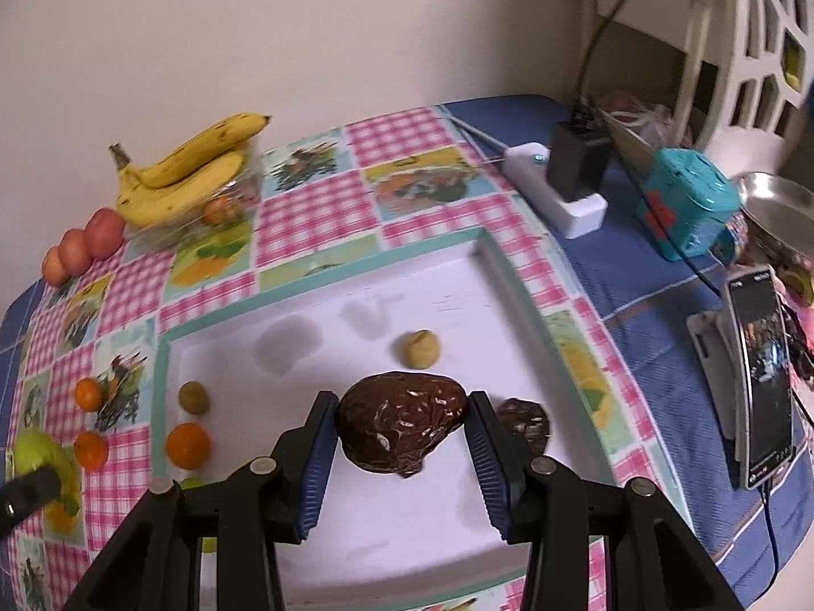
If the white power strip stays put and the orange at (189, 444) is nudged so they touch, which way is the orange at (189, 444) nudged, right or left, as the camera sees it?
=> right
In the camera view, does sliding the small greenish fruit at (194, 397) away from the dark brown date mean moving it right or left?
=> left
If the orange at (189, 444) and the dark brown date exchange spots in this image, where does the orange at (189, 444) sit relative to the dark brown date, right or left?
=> right
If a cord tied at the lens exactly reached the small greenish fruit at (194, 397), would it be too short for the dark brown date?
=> no
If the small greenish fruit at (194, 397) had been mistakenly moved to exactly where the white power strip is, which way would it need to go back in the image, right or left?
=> left
